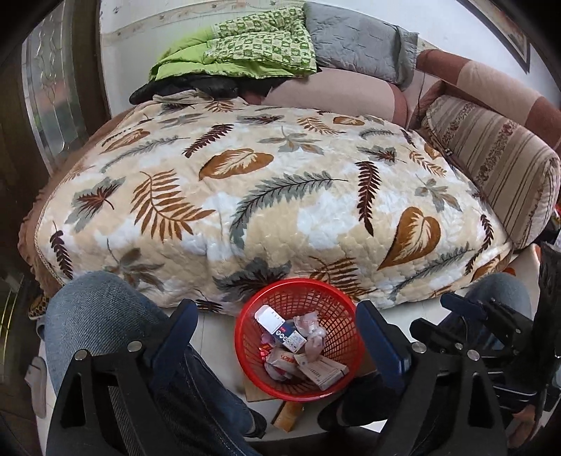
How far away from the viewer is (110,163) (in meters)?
0.39

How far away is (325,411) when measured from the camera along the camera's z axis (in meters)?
0.43

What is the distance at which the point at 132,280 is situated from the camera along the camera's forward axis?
0.35 m

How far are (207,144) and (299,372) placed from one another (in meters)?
0.52

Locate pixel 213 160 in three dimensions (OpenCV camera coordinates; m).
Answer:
(-0.126, -0.161, 0.393)

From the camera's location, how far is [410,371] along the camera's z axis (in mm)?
59

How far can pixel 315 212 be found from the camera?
333 millimetres

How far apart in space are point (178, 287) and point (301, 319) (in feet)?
0.79

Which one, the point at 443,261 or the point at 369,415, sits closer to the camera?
the point at 369,415

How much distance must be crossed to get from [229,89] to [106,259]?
735mm

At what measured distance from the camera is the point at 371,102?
0.75 m

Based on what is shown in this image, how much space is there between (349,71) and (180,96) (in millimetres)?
755

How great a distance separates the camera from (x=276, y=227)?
1.051 feet

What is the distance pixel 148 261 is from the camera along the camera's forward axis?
0.32 meters

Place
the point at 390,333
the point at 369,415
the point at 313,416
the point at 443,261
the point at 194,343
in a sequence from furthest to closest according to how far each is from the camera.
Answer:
the point at 194,343
the point at 313,416
the point at 443,261
the point at 369,415
the point at 390,333

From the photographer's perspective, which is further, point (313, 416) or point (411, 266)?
point (313, 416)

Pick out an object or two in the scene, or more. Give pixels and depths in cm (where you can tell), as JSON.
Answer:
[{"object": "leaf-print quilt", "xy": [263, 196], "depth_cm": 33.6}, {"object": "striped bolster", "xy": [498, 161]}, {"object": "red mesh basket", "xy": [245, 354]}]

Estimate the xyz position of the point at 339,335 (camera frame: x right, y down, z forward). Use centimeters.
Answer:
(11.8, 17.6, 36.8)
